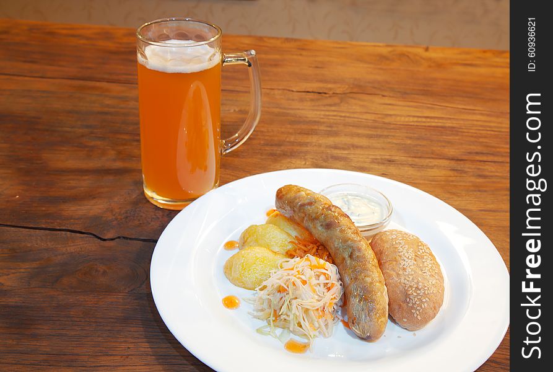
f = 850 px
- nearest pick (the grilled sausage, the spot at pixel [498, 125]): grilled sausage
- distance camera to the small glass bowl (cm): 77.5
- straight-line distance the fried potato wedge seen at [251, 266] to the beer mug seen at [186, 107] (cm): 15.6
